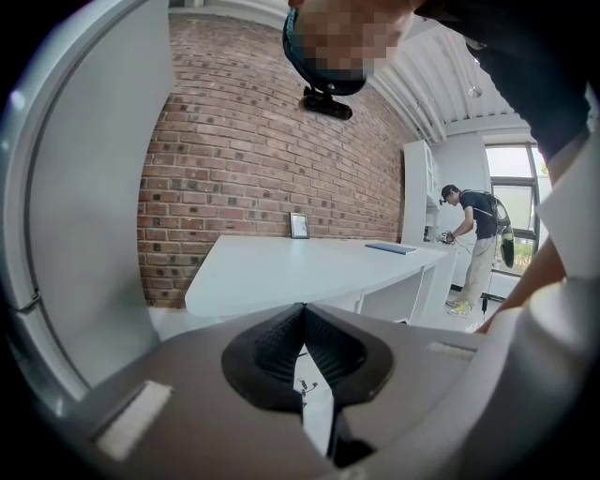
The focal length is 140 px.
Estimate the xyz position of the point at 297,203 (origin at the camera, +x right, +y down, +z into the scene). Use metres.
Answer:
(-0.026, -0.187, 0.795)

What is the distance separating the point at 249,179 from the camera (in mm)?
648

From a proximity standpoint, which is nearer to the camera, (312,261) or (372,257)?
(312,261)

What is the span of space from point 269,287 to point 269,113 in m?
0.887

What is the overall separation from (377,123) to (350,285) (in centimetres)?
163.9

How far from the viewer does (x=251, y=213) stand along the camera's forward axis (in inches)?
26.67

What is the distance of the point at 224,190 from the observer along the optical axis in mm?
599

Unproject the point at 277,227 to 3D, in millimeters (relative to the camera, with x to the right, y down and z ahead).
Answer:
(-137, -49, 753)

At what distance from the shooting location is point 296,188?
778mm

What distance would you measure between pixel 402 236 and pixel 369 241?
669 millimetres

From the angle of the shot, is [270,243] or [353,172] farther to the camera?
[353,172]

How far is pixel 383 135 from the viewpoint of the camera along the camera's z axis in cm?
115.0

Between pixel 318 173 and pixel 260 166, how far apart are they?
1.186 feet

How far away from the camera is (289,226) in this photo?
2.582 feet

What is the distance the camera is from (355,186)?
1009 mm

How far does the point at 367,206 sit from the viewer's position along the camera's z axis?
3.644ft

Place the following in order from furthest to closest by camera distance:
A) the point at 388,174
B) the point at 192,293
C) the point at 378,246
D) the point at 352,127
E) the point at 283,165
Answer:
the point at 388,174
the point at 352,127
the point at 283,165
the point at 378,246
the point at 192,293

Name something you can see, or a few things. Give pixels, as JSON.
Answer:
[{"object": "person", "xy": [483, 217]}, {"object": "bright window", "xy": [513, 178]}]
